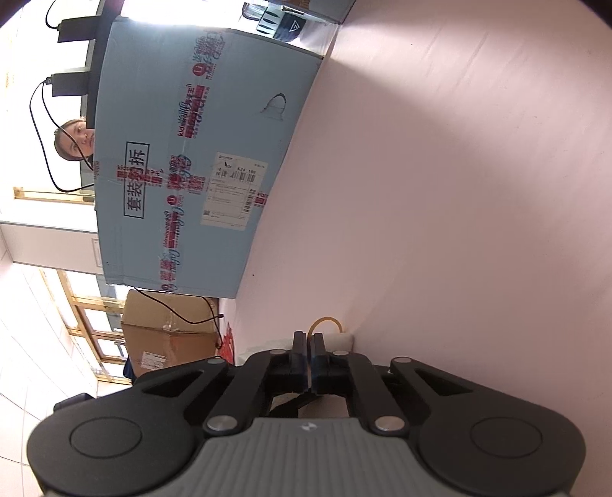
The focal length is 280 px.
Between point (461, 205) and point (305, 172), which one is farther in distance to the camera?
point (305, 172)

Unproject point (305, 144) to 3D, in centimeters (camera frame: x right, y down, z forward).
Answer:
(-0.2, -14.5, 30.7)

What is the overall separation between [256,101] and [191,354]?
0.736 m

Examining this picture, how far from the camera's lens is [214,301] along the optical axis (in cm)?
82.4

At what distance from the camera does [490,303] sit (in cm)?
9.8

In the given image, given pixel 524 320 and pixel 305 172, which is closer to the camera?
pixel 524 320

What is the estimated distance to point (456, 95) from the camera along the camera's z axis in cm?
11.5

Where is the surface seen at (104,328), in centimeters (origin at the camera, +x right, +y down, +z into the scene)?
(-284.0, 80.7, 322.8)

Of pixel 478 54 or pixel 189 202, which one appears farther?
pixel 189 202

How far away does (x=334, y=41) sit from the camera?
265 millimetres

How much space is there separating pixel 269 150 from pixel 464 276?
0.329 meters

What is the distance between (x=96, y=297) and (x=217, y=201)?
3.527 m

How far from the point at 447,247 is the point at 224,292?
49.4 centimetres

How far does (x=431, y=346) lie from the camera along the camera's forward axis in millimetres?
124

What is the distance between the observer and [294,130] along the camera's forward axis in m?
0.351

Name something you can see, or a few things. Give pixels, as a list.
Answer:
- rubber band [325, 323]

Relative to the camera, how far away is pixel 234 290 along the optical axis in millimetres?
559

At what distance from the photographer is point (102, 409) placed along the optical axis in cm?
4.9
